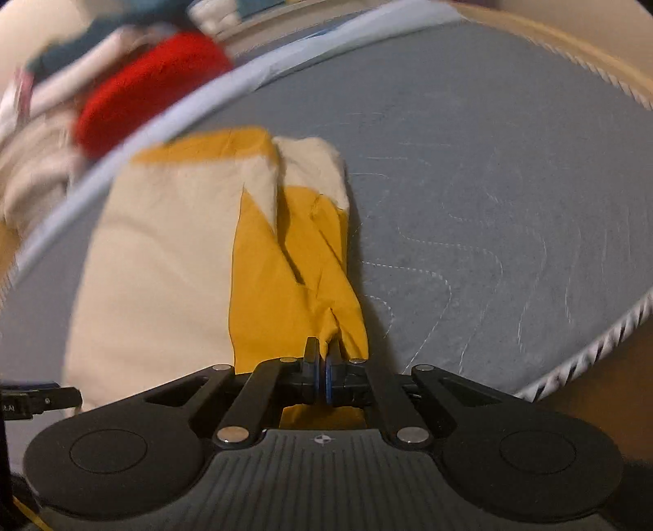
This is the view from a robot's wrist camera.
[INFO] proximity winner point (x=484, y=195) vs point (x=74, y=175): point (x=484, y=195)
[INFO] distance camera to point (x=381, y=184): 33.3 cm
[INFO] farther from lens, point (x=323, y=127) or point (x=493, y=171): point (x=323, y=127)
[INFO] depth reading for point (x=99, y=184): 69.4 cm
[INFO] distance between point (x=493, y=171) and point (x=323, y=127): 27.6 cm
